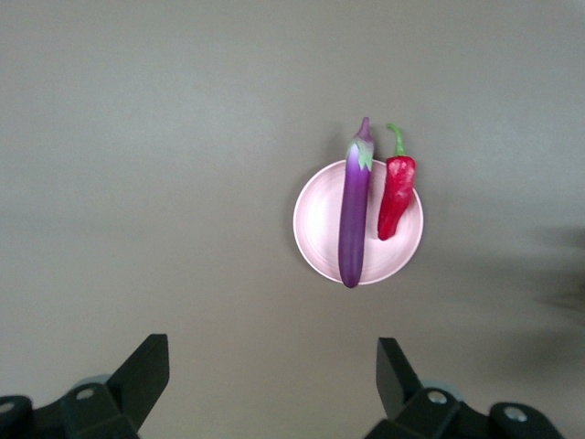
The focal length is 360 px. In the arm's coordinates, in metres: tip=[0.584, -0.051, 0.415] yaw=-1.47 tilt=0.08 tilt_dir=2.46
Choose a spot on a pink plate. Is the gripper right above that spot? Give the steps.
Pink plate: at (315, 219)
Going straight down, the gripper lands at: (303, 225)
Offset right in the picture: about 0.019 m
Offset up in the picture: about 0.008 m
Picture right, in the arm's axes = (cos(yaw), sin(yaw)) = (cos(-1.47), sin(-1.47)) = (0.101, -0.995)
Picture up, in the arm's axes = (-sin(yaw), cos(yaw)) = (0.995, 0.101)
Move = offset right * picture right + offset up * picture up = 0.019 * (0.101, -0.995) + 0.008 * (0.995, 0.101) = (0.010, -0.018) m
Goal = tip + move = (0.584, -0.051) + (0.010, -0.018) = (0.594, -0.069) m
Distance to move = sqrt(0.010^2 + (-0.018)^2) = 0.021 m
Lined up (within 0.02 m)? 0.021 >= 0.02, so no
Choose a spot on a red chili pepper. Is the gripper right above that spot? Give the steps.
Red chili pepper: at (400, 166)
Going straight down, the gripper lands at: (303, 225)
Offset right in the picture: about 0.139 m
Offset up in the picture: about 0.089 m
Picture right, in the arm's axes = (cos(yaw), sin(yaw)) = (cos(-1.47), sin(-1.47)) = (0.101, -0.995)
Picture up, in the arm's axes = (-sin(yaw), cos(yaw)) = (0.995, 0.101)
Move = offset right * picture right + offset up * picture up = 0.139 * (0.101, -0.995) + 0.089 * (0.995, 0.101) = (0.103, -0.129) m
Goal = tip + move = (0.584, -0.051) + (0.103, -0.129) = (0.687, -0.180) m
Distance to move = sqrt(0.103^2 + (-0.129)^2) = 0.165 m
Lined up (within 0.02 m)? 0.165 >= 0.02, so no
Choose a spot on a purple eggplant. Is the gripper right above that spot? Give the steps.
Purple eggplant: at (360, 151)
Going straight down, the gripper lands at: (303, 225)
Offset right in the picture: about 0.082 m
Offset up in the picture: about 0.111 m
Picture right, in the arm's axes = (cos(yaw), sin(yaw)) = (cos(-1.47), sin(-1.47)) = (0.101, -0.995)
Picture up, in the arm's axes = (-sin(yaw), cos(yaw)) = (0.995, 0.101)
Move = offset right * picture right + offset up * picture up = 0.082 * (0.101, -0.995) + 0.111 * (0.995, 0.101) = (0.119, -0.070) m
Goal = tip + move = (0.584, -0.051) + (0.119, -0.070) = (0.703, -0.121) m
Distance to move = sqrt(0.119^2 + (-0.070)^2) = 0.138 m
Lined up (within 0.02 m)? 0.138 >= 0.02, so no
